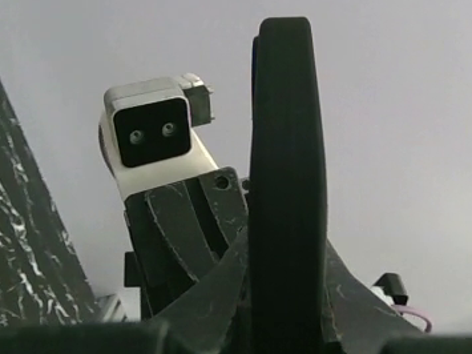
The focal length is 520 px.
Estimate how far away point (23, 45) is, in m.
0.756
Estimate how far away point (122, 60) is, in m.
0.779
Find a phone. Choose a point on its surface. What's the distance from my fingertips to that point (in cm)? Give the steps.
Where the fingertips would meet: at (290, 240), depth ≈ 14.9 cm
Phone: at (285, 115), depth ≈ 9.0 cm
Forward = object depth - fingertip depth = 9.0 - 14.9 = -5.9 cm
Right of the fingertips ≈ 0.0 cm
Down from the fingertips ≈ -2.9 cm
Distance = √(forward² + right² + down²) = √((-5.9)² + 0.0² + (-2.9)²) = 6.6 cm
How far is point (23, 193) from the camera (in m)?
0.678
